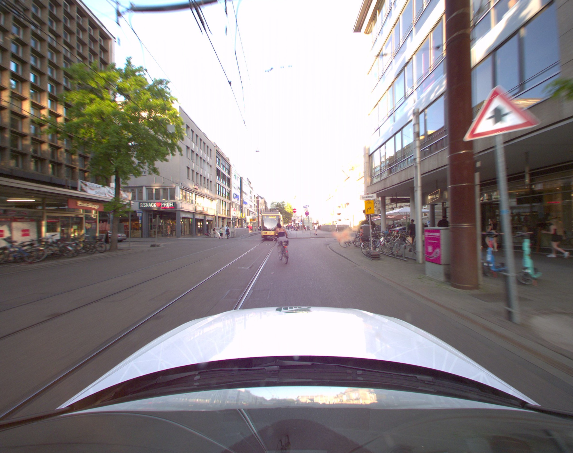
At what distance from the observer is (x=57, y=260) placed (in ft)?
31.7

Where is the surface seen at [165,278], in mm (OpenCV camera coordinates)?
(-3844, 1617, 6607)

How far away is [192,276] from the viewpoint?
6874mm

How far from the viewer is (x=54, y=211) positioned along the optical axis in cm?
1736

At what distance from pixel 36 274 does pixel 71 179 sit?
11679 millimetres

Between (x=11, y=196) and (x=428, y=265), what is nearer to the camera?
(x=428, y=265)

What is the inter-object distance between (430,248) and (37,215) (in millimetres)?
21554

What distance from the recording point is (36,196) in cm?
1317

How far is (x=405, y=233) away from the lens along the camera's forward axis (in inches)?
374

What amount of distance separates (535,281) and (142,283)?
33.9ft

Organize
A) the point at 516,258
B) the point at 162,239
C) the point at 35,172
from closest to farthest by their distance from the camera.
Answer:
the point at 516,258 → the point at 35,172 → the point at 162,239

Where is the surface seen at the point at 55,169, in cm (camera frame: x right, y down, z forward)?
(-1543, -363, 1410)

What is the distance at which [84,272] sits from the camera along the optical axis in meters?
7.47

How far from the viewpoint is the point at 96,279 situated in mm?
6643

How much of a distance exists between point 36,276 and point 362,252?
1204 cm

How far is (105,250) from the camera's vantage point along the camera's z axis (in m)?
13.9

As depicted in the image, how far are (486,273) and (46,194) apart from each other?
68.2 ft

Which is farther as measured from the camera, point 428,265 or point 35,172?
point 35,172

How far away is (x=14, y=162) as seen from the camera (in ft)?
39.6

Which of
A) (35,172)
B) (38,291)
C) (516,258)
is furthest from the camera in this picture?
(35,172)

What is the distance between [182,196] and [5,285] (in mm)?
27884

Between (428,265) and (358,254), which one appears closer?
(428,265)

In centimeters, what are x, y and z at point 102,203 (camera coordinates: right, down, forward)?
(-1458, -163, 1662)
